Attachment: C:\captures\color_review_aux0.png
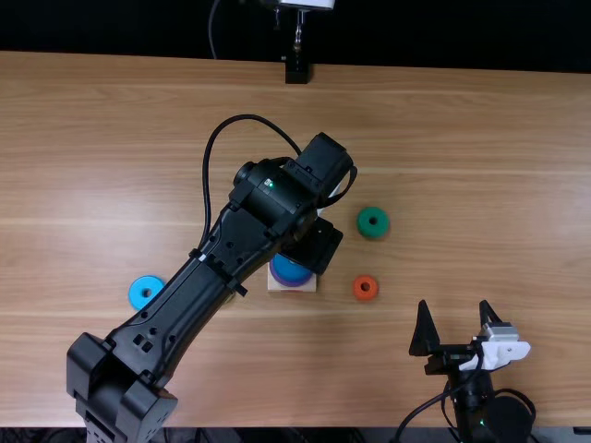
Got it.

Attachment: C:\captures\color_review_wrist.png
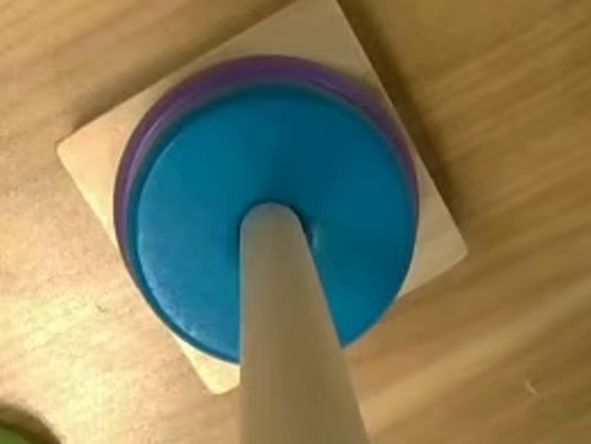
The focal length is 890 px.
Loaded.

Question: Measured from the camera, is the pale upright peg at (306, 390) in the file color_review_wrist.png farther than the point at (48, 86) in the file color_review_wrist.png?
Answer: no

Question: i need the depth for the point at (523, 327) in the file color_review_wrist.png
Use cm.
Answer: The depth is 27.3 centimeters.

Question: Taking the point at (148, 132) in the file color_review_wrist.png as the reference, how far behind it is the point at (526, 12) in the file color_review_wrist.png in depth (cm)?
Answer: It's 4.0 centimeters deeper.

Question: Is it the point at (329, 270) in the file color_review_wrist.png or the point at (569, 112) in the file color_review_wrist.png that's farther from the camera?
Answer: It would be the point at (569, 112) in the file color_review_wrist.png.

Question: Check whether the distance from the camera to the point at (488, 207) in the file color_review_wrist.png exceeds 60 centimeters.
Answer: no

